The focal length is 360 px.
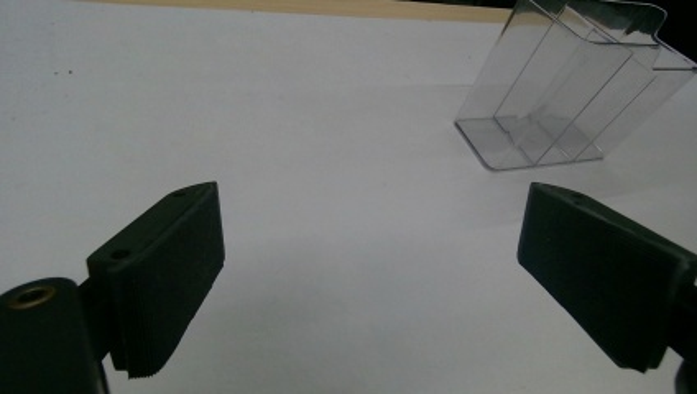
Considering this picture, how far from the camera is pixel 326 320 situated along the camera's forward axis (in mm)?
167

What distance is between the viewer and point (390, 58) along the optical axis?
33.6cm

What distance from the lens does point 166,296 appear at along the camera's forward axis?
0.232 feet

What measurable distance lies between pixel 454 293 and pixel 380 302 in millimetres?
43

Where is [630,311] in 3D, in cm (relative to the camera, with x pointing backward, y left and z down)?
(-7.2, -5.8, 2.4)

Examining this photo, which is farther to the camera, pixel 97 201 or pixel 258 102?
pixel 258 102

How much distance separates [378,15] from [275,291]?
36.1cm

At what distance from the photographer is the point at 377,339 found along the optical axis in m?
0.166

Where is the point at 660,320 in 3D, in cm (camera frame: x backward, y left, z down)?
(-6.7, -5.9, 2.4)

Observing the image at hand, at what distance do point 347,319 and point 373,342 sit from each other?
1.6 centimetres

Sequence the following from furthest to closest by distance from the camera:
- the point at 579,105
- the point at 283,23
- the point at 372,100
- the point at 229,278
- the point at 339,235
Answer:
the point at 283,23
the point at 372,100
the point at 579,105
the point at 339,235
the point at 229,278

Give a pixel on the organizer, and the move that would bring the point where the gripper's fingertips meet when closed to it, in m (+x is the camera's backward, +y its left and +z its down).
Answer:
(566, 91), offset (-0.107, -0.125, -0.072)

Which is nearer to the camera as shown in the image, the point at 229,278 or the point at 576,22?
the point at 229,278

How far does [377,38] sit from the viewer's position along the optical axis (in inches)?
14.04

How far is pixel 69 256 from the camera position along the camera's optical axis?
160mm

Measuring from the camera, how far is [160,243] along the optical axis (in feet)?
0.223

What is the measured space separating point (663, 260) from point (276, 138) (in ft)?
0.675

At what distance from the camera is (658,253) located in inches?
2.64
